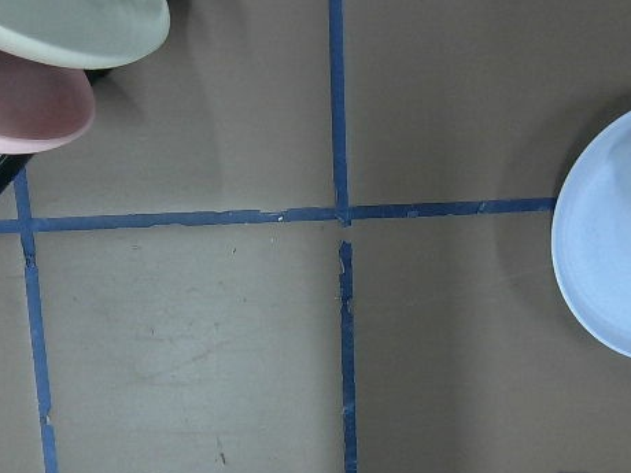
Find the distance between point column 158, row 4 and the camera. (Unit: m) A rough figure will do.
0.41
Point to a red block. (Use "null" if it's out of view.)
null
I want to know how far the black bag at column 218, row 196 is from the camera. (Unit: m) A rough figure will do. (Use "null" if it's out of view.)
null
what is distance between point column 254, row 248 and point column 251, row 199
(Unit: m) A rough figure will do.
0.04
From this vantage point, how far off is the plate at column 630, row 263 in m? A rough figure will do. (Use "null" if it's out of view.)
0.49
